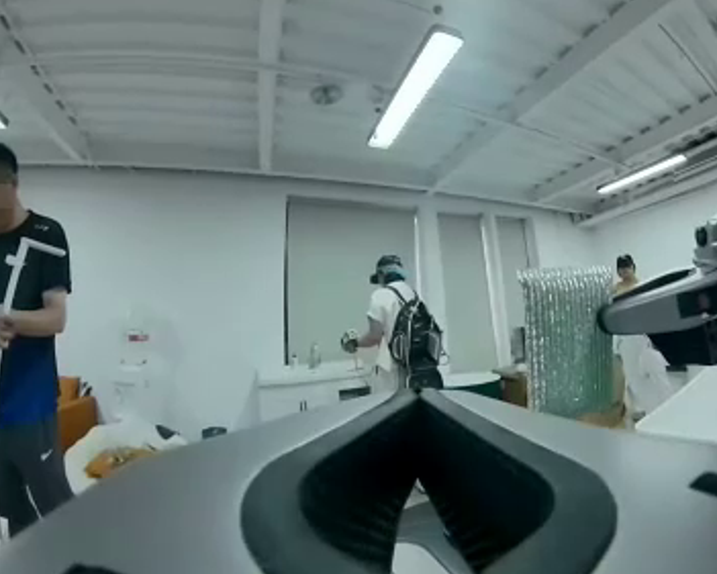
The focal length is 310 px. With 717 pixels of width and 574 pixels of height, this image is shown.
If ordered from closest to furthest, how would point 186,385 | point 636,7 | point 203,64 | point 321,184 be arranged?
point 636,7
point 203,64
point 186,385
point 321,184

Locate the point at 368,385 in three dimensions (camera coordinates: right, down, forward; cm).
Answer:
(7.6, 84.7, 268.6)

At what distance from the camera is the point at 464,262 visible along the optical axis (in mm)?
3750

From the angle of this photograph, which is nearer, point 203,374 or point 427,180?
point 203,374

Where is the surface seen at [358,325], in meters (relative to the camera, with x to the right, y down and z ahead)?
(-0.004, 0.416, 3.363)

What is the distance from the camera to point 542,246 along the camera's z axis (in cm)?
400.2

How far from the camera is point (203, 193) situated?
297.9 centimetres

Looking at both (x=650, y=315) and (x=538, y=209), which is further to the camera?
(x=538, y=209)

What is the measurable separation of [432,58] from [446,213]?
2541 millimetres

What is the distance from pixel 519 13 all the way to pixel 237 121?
7.708 ft

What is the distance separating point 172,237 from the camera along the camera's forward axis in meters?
2.858

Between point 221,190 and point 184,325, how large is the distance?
136.4 cm

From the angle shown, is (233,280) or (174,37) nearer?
(174,37)

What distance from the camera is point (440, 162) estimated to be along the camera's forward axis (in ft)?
10.559

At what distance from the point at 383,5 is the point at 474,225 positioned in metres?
3.075

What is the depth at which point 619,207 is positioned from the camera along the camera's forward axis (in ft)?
11.924

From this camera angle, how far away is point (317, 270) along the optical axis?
330.9 cm

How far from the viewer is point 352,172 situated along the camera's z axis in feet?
10.481

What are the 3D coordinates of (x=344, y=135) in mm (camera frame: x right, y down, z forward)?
(-166, -1412, 2710)

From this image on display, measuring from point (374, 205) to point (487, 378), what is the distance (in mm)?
2300

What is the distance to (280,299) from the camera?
312.0 cm

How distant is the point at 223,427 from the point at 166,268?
1.545m

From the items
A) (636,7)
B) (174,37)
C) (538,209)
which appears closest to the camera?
(636,7)
